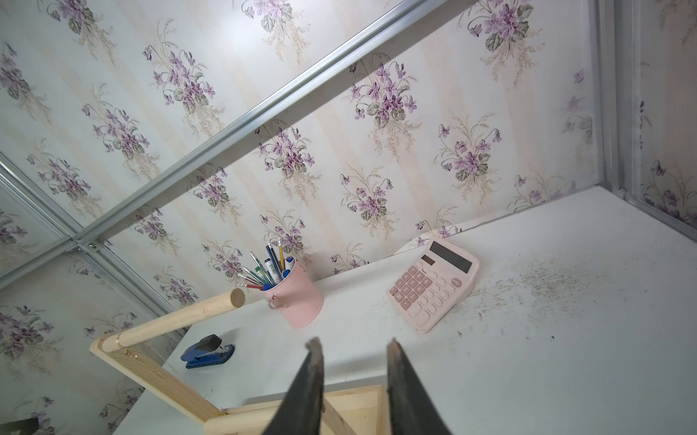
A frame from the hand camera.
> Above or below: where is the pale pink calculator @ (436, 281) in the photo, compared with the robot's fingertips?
above
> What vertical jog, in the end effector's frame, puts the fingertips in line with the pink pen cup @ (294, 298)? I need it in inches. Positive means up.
-11.0
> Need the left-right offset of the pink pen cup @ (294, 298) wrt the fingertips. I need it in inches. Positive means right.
-4.7
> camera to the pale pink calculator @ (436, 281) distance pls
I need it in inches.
16.5
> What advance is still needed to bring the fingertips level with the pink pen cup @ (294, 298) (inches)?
12.5
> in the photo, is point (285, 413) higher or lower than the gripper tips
lower
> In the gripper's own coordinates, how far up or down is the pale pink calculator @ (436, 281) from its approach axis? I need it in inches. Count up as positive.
-7.6
